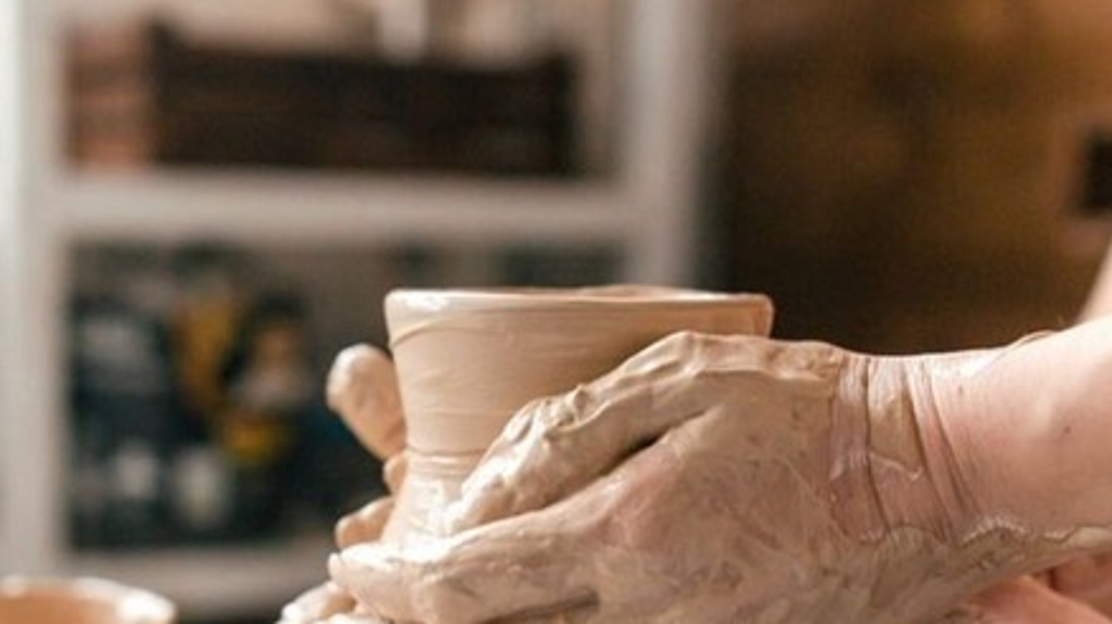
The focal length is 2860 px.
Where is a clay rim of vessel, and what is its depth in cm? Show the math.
Location: (554, 300)
Opposite edges: (387, 300), (762, 295)
Size in pixels = sqrt((762 - 387)^2 + (300 - 295)^2) = 375 px
True size: about 8.1 cm
Distance = focal length * true size / size in pixels = 2860 * 8.1 / 375 = 61.8 cm
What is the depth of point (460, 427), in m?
0.623
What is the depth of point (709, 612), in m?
0.590
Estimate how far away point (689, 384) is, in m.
0.595
